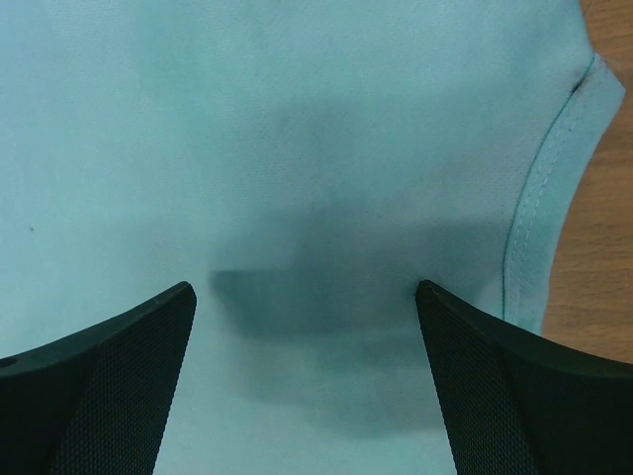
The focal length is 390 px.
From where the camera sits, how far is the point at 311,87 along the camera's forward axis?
14.3cm

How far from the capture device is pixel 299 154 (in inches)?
5.85

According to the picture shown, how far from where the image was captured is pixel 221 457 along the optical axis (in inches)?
7.28

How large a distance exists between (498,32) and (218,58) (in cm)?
10.0

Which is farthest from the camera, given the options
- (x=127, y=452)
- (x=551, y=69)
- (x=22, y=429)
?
(x=551, y=69)

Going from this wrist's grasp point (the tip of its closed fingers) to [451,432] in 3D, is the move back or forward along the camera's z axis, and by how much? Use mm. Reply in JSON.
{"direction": "back", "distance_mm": 36}

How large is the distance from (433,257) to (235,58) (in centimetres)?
10.6

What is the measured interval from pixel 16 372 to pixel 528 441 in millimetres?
94

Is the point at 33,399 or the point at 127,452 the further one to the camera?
the point at 127,452

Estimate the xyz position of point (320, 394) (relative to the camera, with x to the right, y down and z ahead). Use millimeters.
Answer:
(1, 67, 169)

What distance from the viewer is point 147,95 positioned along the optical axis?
15.3 cm

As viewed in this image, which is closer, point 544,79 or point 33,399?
point 33,399

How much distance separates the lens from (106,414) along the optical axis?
8.9 cm

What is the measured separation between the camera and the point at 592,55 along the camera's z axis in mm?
126

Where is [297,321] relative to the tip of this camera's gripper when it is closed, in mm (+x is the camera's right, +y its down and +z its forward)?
(-3, 15, 14)

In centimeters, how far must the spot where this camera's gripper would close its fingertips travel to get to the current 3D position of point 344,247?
2.3

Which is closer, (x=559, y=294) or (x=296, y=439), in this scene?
(x=559, y=294)

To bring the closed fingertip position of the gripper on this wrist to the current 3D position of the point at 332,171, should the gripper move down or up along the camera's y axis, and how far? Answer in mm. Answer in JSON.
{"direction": "up", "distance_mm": 45}

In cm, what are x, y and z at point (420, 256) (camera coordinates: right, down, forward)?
(3.9, 0.7, 14.9)

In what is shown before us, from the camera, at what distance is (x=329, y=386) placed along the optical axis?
0.17 metres

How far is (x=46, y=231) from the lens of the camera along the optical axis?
6.84 inches

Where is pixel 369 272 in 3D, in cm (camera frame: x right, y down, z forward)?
(2.0, 1.3, 15.4)

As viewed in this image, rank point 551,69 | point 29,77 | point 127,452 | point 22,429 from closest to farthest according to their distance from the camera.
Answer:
point 22,429 < point 127,452 < point 551,69 < point 29,77

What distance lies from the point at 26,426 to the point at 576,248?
164 mm

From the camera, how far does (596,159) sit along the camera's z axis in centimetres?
13.2

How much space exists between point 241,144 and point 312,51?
0.04 metres

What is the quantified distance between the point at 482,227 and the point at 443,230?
0.046 ft
